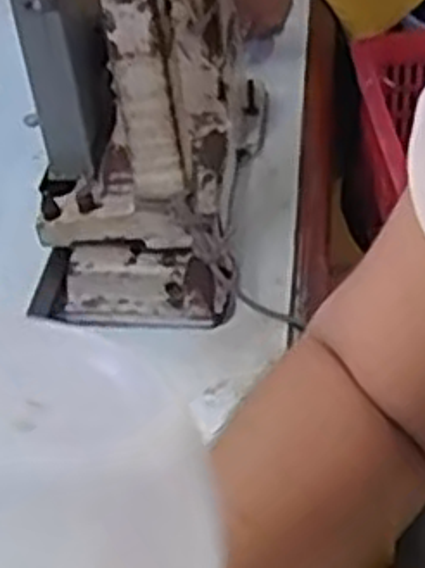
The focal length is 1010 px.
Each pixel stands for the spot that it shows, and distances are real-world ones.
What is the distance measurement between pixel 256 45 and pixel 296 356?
79.0 cm

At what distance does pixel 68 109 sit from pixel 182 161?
23.7 centimetres

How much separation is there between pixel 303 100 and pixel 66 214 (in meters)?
0.365

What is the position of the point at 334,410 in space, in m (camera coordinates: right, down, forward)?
(0.044, 0.045, 0.364)

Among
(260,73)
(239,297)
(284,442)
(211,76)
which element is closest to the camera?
(284,442)

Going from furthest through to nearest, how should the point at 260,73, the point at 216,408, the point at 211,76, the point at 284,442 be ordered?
the point at 260,73
the point at 211,76
the point at 216,408
the point at 284,442

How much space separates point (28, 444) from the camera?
2.461 ft

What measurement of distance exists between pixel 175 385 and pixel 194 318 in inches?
2.67

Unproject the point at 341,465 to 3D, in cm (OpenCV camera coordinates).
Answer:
(4.4, 6.2, 34.8)

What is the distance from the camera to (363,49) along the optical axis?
1.066 m

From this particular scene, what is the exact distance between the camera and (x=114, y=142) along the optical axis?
36.85 inches

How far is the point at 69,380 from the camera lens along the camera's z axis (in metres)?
0.788

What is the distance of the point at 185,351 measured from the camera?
0.806 m

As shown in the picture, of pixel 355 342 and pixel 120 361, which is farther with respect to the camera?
pixel 120 361

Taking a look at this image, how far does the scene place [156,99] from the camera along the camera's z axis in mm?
733

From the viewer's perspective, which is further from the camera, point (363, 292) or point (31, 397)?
point (31, 397)

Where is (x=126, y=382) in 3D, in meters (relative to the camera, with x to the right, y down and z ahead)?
(-0.066, 0.076, 0.785)

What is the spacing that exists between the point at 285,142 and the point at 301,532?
2.430ft

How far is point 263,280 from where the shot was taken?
36.95 inches

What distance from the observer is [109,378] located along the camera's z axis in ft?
2.597

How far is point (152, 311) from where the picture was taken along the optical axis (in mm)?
829

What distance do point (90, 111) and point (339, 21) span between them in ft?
1.218

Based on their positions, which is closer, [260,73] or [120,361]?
[120,361]
